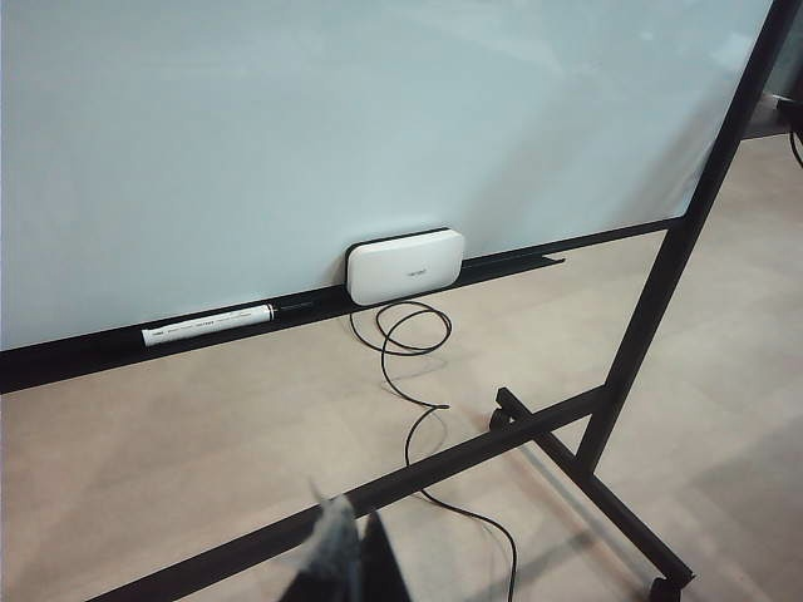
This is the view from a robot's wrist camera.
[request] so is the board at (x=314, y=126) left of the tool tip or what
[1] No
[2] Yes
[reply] 2
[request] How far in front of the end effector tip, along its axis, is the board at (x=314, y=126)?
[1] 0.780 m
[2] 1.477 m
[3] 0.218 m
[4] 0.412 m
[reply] 4
